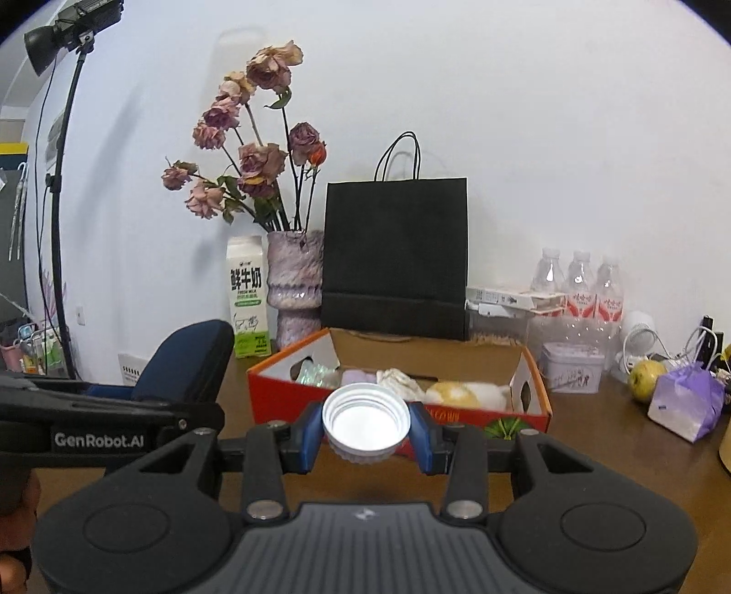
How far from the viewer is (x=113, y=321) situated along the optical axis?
1046mm

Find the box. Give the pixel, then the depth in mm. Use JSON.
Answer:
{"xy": [304, 393], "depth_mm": 346}

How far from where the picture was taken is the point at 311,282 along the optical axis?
61.3 cm

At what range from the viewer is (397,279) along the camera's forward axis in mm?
558

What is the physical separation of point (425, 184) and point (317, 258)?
23.4 centimetres

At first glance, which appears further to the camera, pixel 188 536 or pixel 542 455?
pixel 542 455

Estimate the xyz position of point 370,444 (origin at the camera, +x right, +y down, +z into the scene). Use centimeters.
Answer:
(0.1, 4.5, 12.8)

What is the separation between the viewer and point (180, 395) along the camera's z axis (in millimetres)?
157

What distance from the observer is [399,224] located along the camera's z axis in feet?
1.766

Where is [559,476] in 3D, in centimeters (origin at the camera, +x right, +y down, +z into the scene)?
(4.3, 3.3, 6.2)

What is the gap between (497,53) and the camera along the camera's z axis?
1.576 feet

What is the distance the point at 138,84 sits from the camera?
0.784 metres

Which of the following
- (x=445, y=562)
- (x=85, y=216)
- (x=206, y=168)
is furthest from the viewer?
(x=85, y=216)

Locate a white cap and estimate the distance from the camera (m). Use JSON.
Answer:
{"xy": [366, 423], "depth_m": 0.137}

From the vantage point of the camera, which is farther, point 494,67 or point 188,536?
point 494,67

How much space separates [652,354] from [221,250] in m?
1.003

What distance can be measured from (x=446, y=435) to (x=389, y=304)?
18.61 inches

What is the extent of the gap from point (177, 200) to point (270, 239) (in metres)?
0.466

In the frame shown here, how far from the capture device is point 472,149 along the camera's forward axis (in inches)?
22.08
